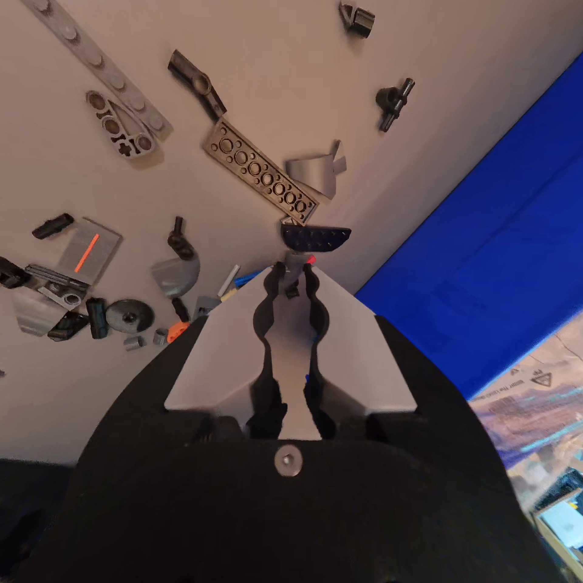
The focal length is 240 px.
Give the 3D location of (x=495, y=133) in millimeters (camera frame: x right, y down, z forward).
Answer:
(133, -103, 159)

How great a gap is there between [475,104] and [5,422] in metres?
0.352

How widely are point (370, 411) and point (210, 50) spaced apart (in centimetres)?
14.3

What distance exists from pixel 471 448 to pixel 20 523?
30.6 centimetres

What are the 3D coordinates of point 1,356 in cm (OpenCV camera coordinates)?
(-16.0, 3.6, 13.5)

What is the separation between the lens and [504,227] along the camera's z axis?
0.130 meters

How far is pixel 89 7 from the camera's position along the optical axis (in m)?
0.084

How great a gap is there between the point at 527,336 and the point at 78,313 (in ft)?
0.710

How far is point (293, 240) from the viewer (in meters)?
0.149

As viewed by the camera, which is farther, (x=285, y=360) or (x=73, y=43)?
(x=285, y=360)

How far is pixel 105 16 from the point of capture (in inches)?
3.39

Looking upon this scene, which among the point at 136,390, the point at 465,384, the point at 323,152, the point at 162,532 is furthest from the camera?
the point at 323,152

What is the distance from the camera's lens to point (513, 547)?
0.042 meters

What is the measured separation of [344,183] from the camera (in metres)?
0.145

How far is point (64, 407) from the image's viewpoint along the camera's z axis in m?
0.165

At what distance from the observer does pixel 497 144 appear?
0.527ft

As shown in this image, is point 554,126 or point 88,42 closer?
point 88,42
